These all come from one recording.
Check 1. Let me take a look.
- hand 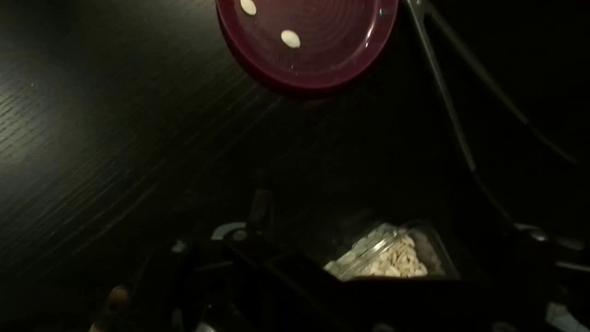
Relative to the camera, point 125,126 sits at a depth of 32.5 centimeters.
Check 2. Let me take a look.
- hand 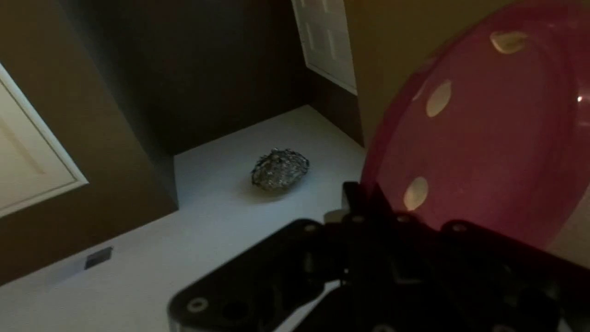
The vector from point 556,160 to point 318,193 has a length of 110.5 centimeters.
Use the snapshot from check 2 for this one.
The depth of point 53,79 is 97.3 centimeters.
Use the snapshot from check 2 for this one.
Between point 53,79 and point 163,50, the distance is 52.9 centimeters.
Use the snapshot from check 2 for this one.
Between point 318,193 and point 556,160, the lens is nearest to point 556,160.
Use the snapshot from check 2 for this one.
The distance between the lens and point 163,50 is 142.4 centimeters.
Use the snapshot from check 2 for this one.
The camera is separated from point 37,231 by 117.7 centimeters.
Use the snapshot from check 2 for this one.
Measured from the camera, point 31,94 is 97.0 centimeters away.
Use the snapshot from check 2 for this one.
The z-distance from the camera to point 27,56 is 92.2 centimeters.
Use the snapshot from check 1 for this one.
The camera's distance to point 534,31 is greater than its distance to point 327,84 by 6.3 centimeters.
